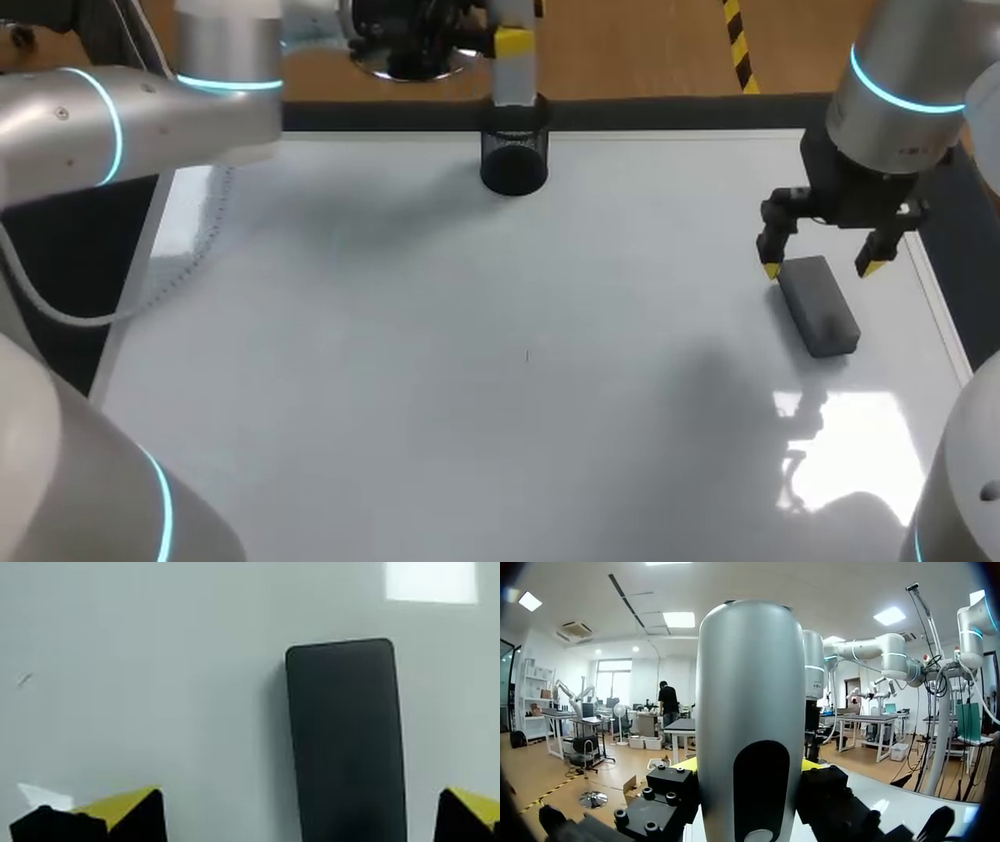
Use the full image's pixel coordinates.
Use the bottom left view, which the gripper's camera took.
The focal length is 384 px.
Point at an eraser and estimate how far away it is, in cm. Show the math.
Location: (344, 713)
Opposite edges: (294, 766), (403, 756)
Span in pixels = √((403 - 294)² + (766 - 756)²) = 109 px
True span ≈ 4.6 cm
Depth = focal length × true span / span in pixels = 384 × 4.6 / 109 = 16.2 cm
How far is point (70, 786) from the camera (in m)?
0.195
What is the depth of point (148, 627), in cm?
20.1
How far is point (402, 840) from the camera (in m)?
0.148
